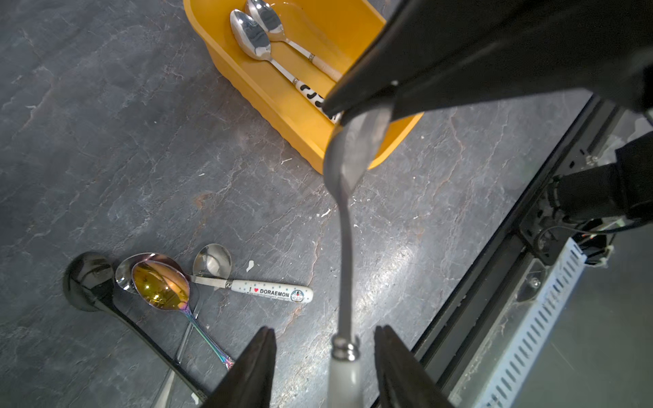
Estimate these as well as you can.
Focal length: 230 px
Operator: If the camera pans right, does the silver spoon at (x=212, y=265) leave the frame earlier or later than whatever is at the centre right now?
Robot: earlier
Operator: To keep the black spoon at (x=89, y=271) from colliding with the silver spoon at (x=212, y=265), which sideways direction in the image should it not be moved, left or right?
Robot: right
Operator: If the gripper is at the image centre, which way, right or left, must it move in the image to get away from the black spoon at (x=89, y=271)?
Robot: right
